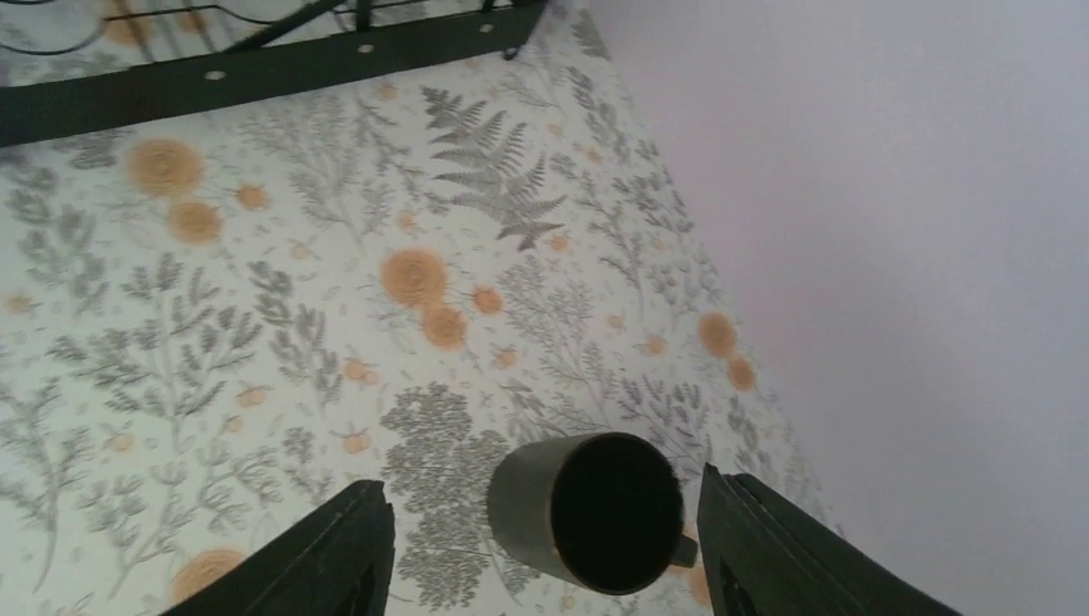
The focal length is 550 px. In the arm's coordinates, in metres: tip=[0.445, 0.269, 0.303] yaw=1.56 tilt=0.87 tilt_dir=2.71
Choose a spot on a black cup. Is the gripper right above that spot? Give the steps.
Black cup: at (583, 490)
Where the gripper would land: (367, 504)
Gap right in the image: about 0.139 m
Gap up in the image: about 0.009 m
Image right, in the arm's axes = (cos(yaw), sin(yaw)) = (cos(1.56), sin(1.56)) = (0.011, 1.000)
Image up, in the arm's axes = (-sin(yaw), cos(yaw)) = (-1.000, 0.011)
Move = gap right * image right + gap up * image up = 0.139 * (0.011, 1.000) + 0.009 * (-1.000, 0.011) = (-0.007, 0.139) m
Goal = tip + move = (0.445, 0.269) + (-0.007, 0.139) = (0.438, 0.408) m
Length of the move = sqrt((-0.007)^2 + 0.139^2) = 0.139 m
Lined up (within 0.02 m)? 0.139 >= 0.02, so no
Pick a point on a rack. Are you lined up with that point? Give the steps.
Rack: at (334, 41)
Where the gripper would land: (367, 504)
Gap right in the image: about -0.057 m
Gap up in the image: about 0.280 m
Image right, in the arm's axes = (cos(yaw), sin(yaw)) = (cos(1.56), sin(1.56)) = (0.011, 1.000)
Image up, in the arm's axes = (-sin(yaw), cos(yaw)) = (-1.000, 0.011)
Move = gap right * image right + gap up * image up = -0.057 * (0.011, 1.000) + 0.280 * (-1.000, 0.011) = (-0.281, -0.054) m
Goal = tip + move = (0.445, 0.269) + (-0.281, -0.054) = (0.164, 0.215) m
Length of the move = sqrt((-0.281)^2 + (-0.054)^2) = 0.286 m
Lined up (within 0.02 m)? 0.286 >= 0.02, so no
